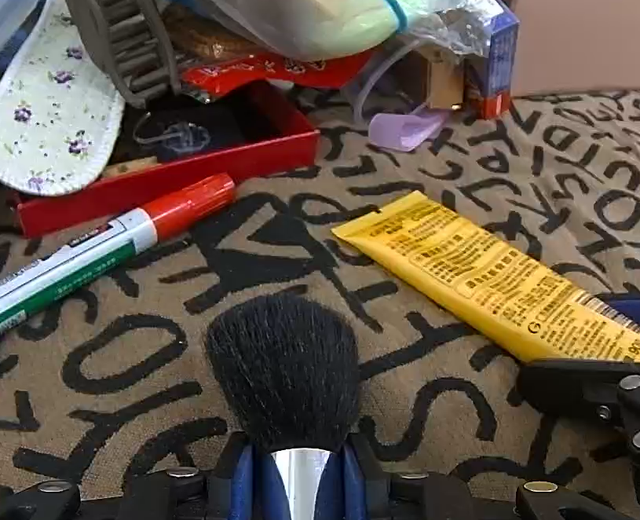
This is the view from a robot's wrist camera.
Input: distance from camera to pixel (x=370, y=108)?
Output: 31.2 centimeters
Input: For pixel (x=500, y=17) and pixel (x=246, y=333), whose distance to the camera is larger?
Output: Pixel (x=500, y=17)
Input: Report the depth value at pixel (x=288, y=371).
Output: 12.9 centimeters
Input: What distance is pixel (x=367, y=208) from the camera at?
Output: 25.6 centimeters
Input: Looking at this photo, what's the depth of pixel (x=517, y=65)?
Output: 34.6 centimeters
